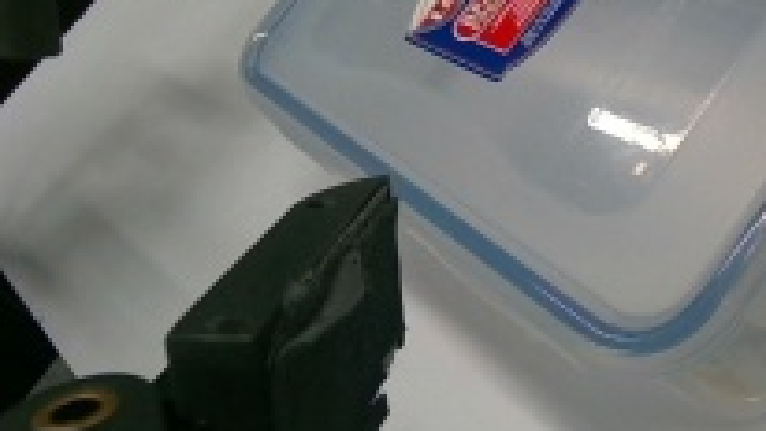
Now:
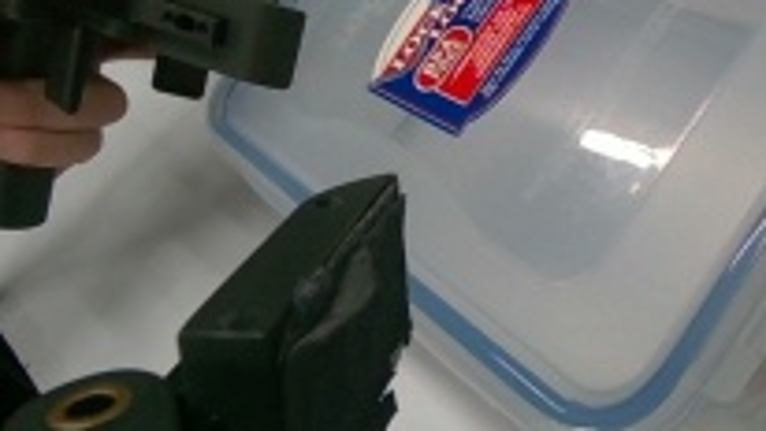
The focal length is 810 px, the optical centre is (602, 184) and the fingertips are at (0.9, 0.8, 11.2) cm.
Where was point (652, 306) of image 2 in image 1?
[689, 240]
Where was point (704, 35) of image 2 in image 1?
out of view
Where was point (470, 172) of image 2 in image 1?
[509, 117]
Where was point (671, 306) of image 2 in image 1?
[707, 240]
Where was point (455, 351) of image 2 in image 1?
[492, 281]
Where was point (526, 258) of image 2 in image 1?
[564, 195]
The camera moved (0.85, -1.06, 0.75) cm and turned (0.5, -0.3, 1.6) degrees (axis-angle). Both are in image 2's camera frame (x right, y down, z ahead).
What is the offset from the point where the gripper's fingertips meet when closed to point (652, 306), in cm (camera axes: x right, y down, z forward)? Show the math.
Match in image 1: (689, 240)
Lens distortion: small
Without the rotation = (689, 240) rotated by (-0.5, 0.3, -1.6) degrees = (695, 245)
Shift in y = 245 - 306 = -61 px
Pixels from centre = 245 - 184 = 61 px
Depth = (focal length · move down - pixels from centre · move ahead) / shift = (810 · (-1.06) - 61 · 0.75) / (-61) = (-858.6 - 45.75) / (-61) = -904.35 / (-61) = 14.8 cm
Right of the camera = (x - centre x) · depth / focal length = (652 - 602) · 14.8 / 810 = 0.9 cm
Down from the camera = (y - centre y) · depth / focal length = (306 - 184) · 14.8 / 810 = 2.2 cm
Offset = (right, down, depth) - fingertips = (0.9, 2.2, 14.8) - (0.9, 0.8, 11.2) = (0.0, 1.4, 3.6) cm
Between the fingers? no
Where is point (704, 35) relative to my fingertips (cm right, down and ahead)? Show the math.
Match in image 1: out of view, so can't triangulate
Depth by eye ≈ 16.5 cm
Right of the camera = (x - centre x) · depth / focal length = (704 - 602) · 16.5 / 810 = 2.1 cm
Down from the camera = (y - centre y) · depth / focal length = (35 - 184) · 16.5 / 810 = -3.0 cm
Offset = (right, down, depth) - fingertips = (2.1, -3.0, 16.5) - (0.9, 0.8, 11.2) = (1.2, -3.8, 5.3) cm
Between the fingers? no
